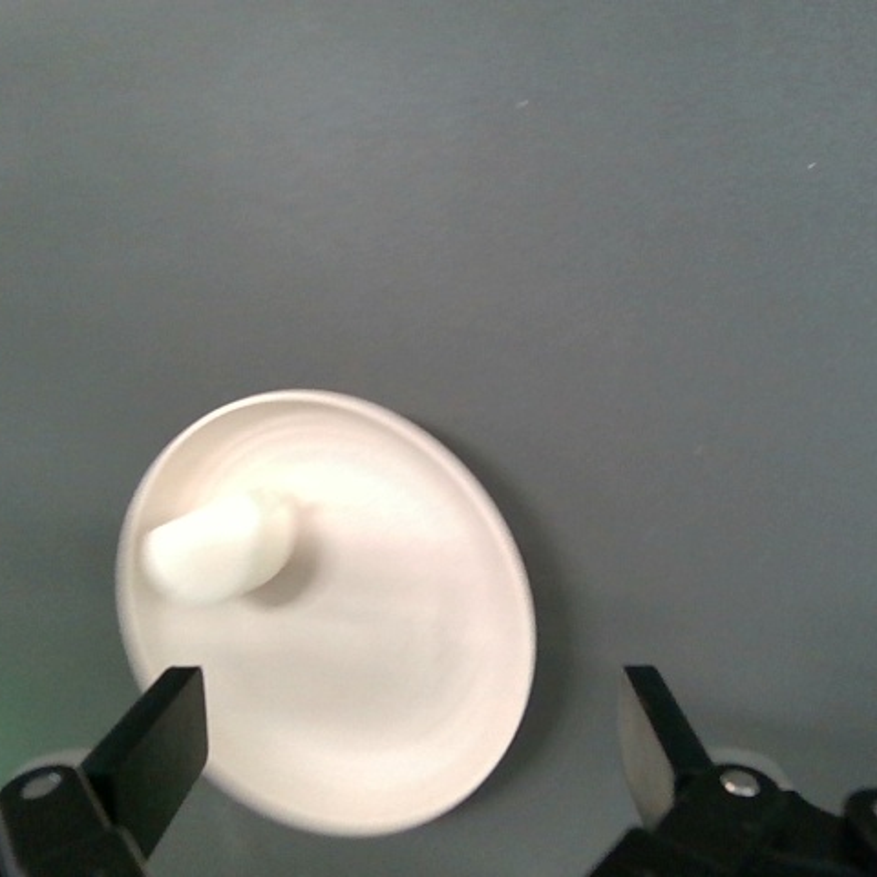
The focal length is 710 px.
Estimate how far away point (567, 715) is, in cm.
30.3
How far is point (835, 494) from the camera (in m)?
0.262
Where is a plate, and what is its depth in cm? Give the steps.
Pixel: (369, 676)
Endpoints: (193, 426), (466, 795)
Apparent size = √((466 - 193)² + (795 - 426)²) = 459 px
True size ≈ 19.5 cm
Depth = focal length · true size / apparent size = 710 · 19.5 / 459 = 30.2 cm
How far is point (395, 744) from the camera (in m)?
0.313
